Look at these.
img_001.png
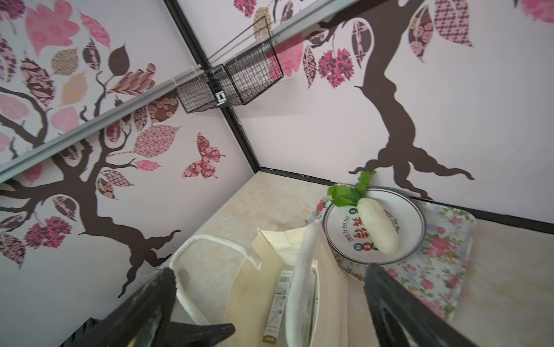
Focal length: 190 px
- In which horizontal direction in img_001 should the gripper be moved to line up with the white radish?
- right
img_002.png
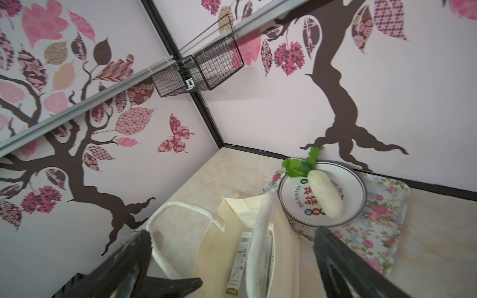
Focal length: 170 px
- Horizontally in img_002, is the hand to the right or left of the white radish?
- left
